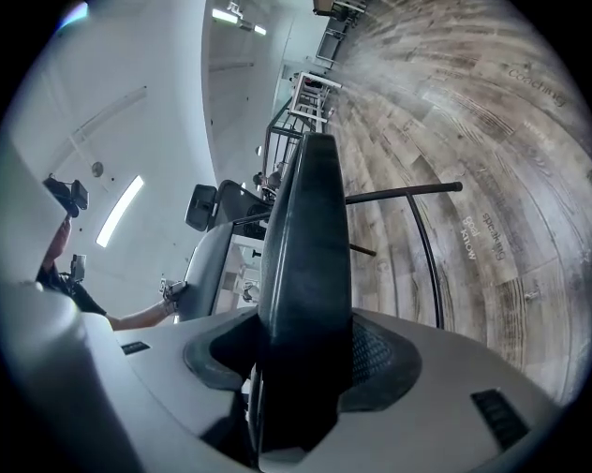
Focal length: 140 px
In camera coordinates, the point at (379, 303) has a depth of 50.3 centimeters.
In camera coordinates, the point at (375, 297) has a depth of 54.0 centimeters.
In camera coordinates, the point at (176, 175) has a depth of 280.8 centimeters.
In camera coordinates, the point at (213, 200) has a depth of 91.7 centimeters.
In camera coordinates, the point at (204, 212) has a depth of 87.9 centimeters.
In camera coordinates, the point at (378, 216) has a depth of 62.8 centimeters.
